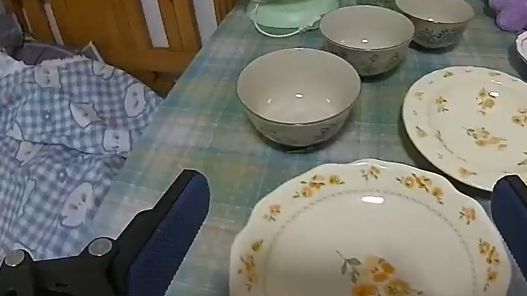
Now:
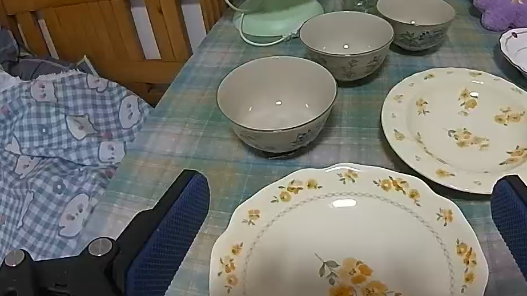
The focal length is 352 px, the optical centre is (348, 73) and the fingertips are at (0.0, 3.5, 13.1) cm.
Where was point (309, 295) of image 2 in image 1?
[331, 293]
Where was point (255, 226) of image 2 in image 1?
[276, 222]
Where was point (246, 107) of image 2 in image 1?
[265, 99]
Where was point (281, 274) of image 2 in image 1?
[302, 272]
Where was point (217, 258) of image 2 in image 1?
[237, 254]
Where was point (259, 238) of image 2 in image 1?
[280, 235]
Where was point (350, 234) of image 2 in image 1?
[373, 231]
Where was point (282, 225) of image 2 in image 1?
[303, 221]
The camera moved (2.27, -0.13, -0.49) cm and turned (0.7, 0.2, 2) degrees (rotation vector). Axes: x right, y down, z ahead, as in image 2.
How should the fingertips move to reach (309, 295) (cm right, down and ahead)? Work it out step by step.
In image 1: (331, 293)
Lens distortion: too large to triangulate
Estimated depth ~ 23.5 cm
Right of the camera ~ -3.0 cm
Down from the camera ~ 17.5 cm
Offset = (right, down, depth) - fingertips = (-3.0, 17.5, 23.5) - (0.0, 3.5, 13.1) = (-3.0, 14.0, 10.4) cm
If I closed now, would that point be between the fingertips? no
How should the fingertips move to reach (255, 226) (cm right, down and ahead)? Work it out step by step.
In image 1: (276, 222)
Lens distortion: too large to triangulate
Estimated depth ~ 27.1 cm
Right of the camera ~ -7.9 cm
Down from the camera ~ 13.0 cm
Offset = (right, down, depth) - fingertips = (-7.9, 13.0, 27.1) - (0.0, 3.5, 13.1) = (-7.9, 9.5, 14.0) cm
If I closed now, would that point be between the fingertips? no
